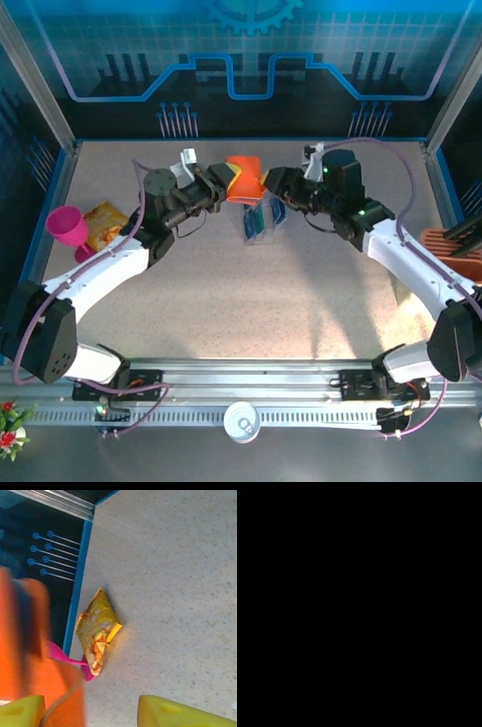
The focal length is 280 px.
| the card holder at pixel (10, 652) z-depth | 96 mm |
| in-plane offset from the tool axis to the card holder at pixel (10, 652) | Left: 28 mm, up: 15 mm |
